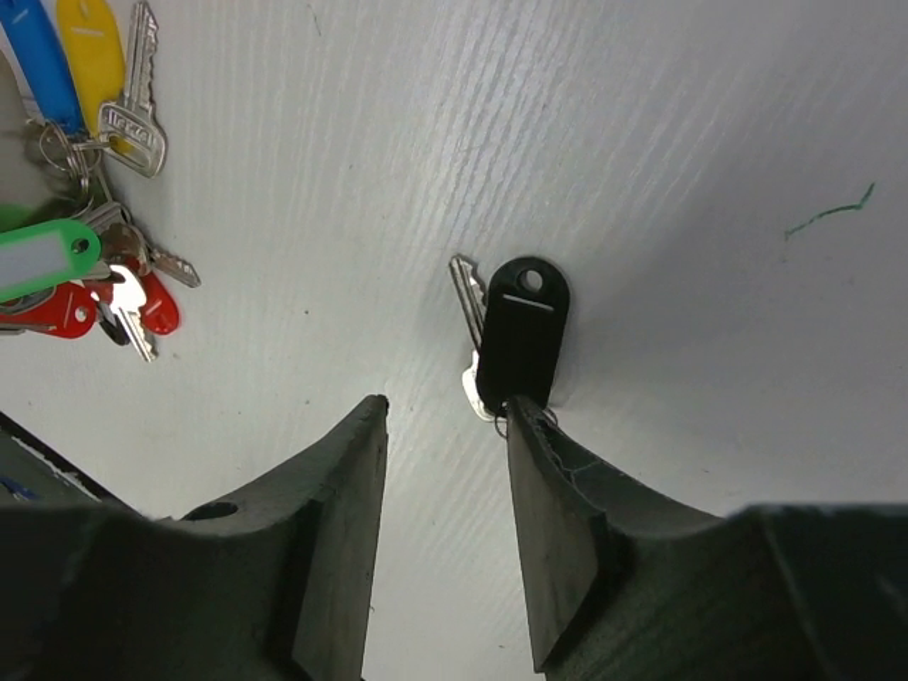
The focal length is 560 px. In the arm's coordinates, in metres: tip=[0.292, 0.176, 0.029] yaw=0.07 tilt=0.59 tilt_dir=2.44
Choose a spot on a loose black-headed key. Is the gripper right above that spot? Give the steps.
Loose black-headed key: at (522, 335)
Going straight down, the gripper lands at: (471, 376)
Offset right in the picture ≈ 0.014 m
Offset up in the picture ≈ 0.017 m
Picture right, in the arm's axes = (cos(yaw), sin(yaw)) = (cos(0.07), sin(0.07)) = (0.998, 0.070)
Picture up, in the arm's axes = (-sin(yaw), cos(yaw)) = (-0.070, 0.998)
Move = offset right · picture right + offset up · picture up = 0.014 · (0.998, 0.070) + 0.017 · (-0.070, 0.998) = (0.013, 0.018) m
Goal = tip + move = (0.292, 0.176) + (0.013, 0.018) = (0.305, 0.194) m
Distance to move = √(0.013² + 0.018²) = 0.022 m
Lined up (within 0.02 m)? 0.022 ≥ 0.02, so no
